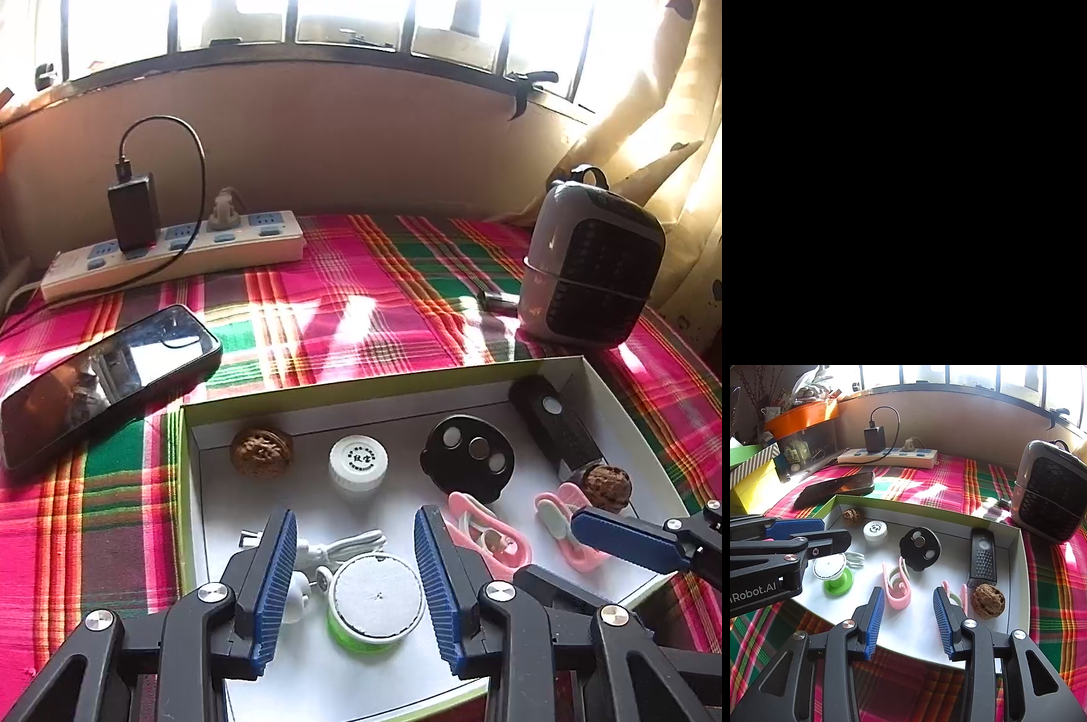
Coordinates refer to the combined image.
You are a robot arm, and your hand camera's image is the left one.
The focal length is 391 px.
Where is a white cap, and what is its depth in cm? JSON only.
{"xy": [359, 462], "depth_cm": 17.7}
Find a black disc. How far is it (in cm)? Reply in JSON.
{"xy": [470, 455], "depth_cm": 18.6}
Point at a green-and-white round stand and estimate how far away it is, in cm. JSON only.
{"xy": [376, 599], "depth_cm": 12.4}
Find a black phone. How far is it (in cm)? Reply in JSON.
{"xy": [107, 384], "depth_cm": 20.6}
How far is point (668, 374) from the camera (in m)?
0.295
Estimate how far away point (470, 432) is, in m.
0.189
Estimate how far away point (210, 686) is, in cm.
5.3
